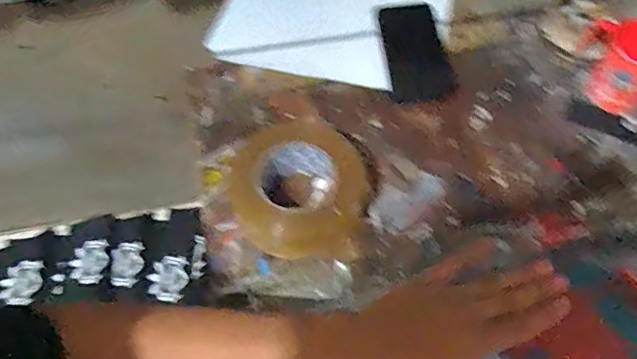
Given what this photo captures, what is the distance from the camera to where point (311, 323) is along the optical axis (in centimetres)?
37.9

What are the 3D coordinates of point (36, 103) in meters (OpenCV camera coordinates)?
(-0.519, -0.141, 0.999)

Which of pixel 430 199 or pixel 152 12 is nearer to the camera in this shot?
pixel 430 199

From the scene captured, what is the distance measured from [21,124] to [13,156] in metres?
0.110

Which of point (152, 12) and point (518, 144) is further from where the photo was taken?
point (152, 12)

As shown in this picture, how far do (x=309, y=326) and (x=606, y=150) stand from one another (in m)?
0.425

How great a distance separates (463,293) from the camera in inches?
15.42

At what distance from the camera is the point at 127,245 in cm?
126.2

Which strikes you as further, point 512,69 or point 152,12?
point 152,12

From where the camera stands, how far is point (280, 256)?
1.726 feet

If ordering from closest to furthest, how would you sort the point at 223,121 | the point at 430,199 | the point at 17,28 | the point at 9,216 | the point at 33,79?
the point at 430,199 → the point at 223,121 → the point at 17,28 → the point at 33,79 → the point at 9,216

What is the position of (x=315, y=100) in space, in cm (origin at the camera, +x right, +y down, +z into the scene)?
(-0.3, -9.6, 64.9)

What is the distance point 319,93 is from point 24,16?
0.502 meters

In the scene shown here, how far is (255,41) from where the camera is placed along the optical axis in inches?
26.65

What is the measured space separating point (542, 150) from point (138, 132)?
83.3cm

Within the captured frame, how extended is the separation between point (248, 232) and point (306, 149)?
0.344 feet

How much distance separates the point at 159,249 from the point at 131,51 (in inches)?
19.95

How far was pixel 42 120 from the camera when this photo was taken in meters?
1.039

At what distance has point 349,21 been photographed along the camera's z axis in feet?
2.247

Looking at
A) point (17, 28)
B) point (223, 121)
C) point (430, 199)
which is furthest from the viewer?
point (17, 28)

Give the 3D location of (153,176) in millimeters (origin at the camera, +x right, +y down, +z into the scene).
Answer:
(-380, -8, 1239)

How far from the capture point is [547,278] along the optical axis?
40.3cm

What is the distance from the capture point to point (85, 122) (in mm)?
1075
